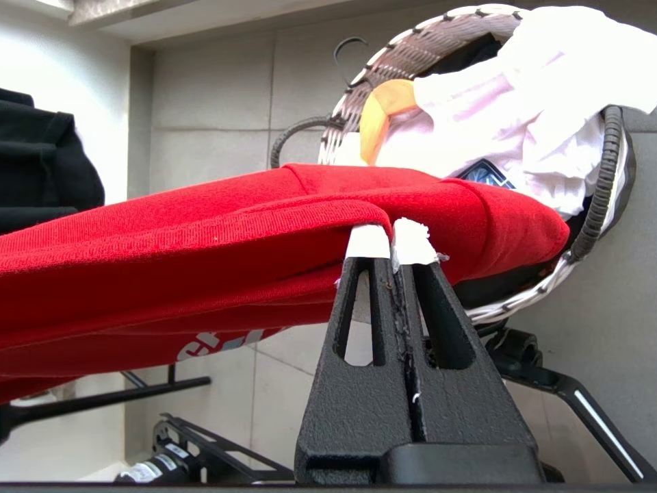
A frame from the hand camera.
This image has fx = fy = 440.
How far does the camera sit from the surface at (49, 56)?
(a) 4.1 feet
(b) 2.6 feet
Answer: a
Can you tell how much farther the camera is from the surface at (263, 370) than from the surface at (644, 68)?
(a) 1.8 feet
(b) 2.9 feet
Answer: b
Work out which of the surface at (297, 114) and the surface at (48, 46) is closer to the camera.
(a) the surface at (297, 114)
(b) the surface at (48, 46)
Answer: a
